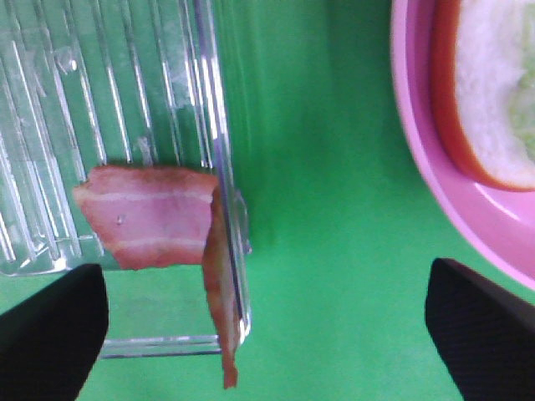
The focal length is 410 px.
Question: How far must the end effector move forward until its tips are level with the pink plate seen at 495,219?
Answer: 4.1cm

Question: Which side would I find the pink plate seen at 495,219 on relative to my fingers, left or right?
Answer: right

